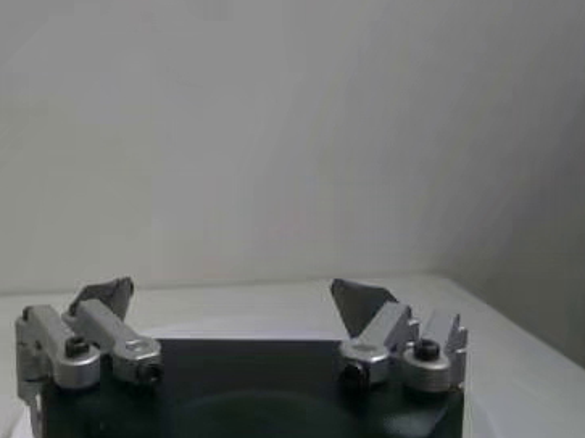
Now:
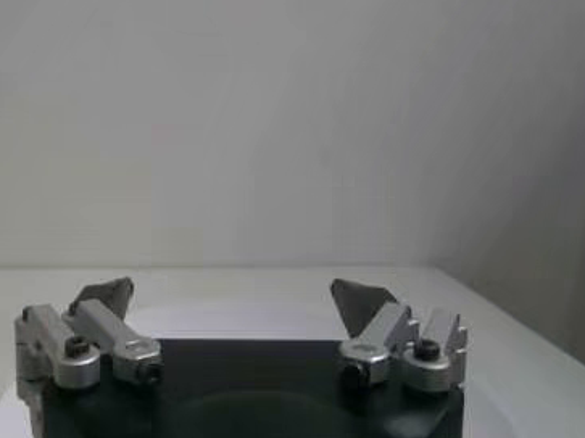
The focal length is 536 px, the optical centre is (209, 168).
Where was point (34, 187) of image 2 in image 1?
[52, 216]
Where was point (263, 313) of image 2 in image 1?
[268, 326]
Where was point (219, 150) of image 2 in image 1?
[225, 172]
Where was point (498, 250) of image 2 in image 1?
[504, 255]
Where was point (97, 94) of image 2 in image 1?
[106, 125]
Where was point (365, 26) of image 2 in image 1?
[357, 47]
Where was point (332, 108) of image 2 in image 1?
[331, 127]
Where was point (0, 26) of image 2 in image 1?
[14, 68]
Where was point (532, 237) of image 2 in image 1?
[537, 241]
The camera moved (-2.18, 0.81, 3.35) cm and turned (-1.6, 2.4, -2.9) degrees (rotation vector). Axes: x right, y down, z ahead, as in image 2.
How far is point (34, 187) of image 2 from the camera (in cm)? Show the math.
Match in image 1: (52, 216)
Lens distortion: small
With the camera's turn undone = (52, 216) rotated by (1.6, -2.4, 2.9) degrees = (26, 193)
Disparity in x = 26 - 34 = -8 px, too small to triangulate
Depth ≈ 65.8 cm
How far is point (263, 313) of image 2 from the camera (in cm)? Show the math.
Match in image 1: (268, 326)
Lens distortion: small
With the camera's turn undone = (268, 326) rotated by (1.6, -2.4, 2.9) degrees = (237, 312)
Disparity in x = 237 - 263 = -26 px
Pixels from centre = 237 - 209 = 28 px
Depth = (focal length · move right - pixels from centre · move ahead) / disparity = (536 · (-2.18) - 28 · 3.35) / (-26) = (-1168.48 - 93.8) / (-26) = -1262.28 / (-26) = 48.5 cm
